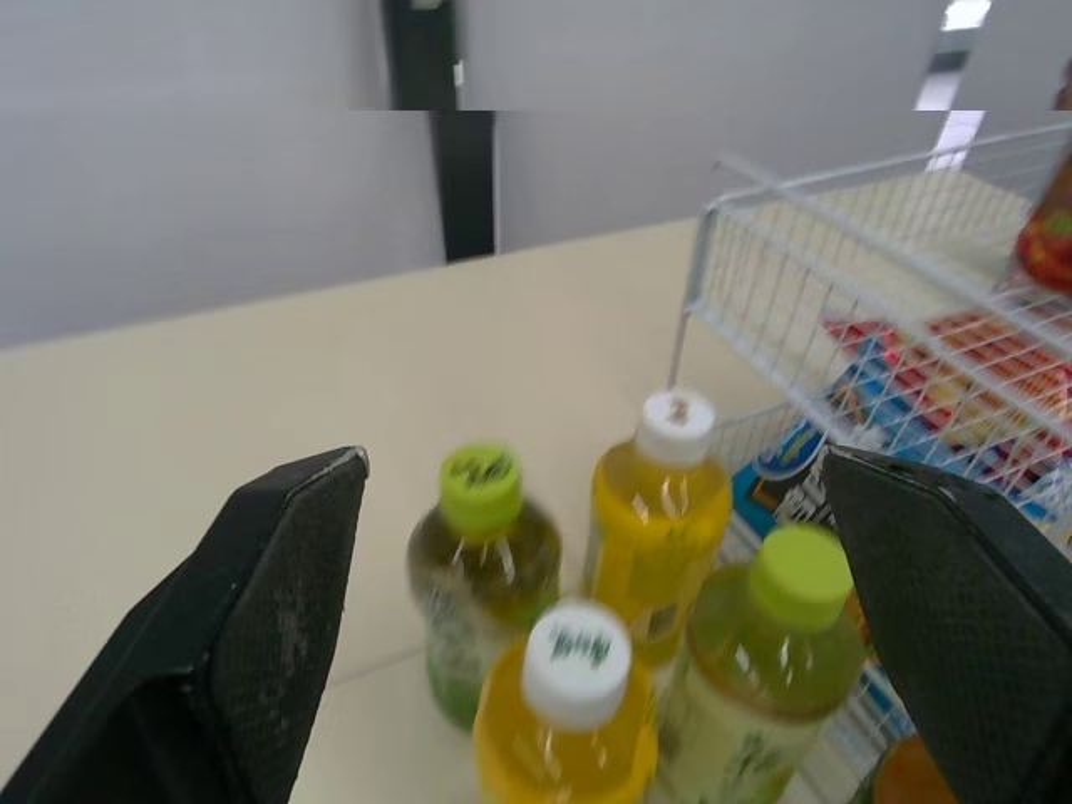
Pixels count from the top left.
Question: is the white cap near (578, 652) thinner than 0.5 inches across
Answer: no

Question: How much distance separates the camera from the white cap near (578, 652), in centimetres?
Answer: about 19.1 centimetres

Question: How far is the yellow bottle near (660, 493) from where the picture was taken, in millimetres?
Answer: about 265 millimetres

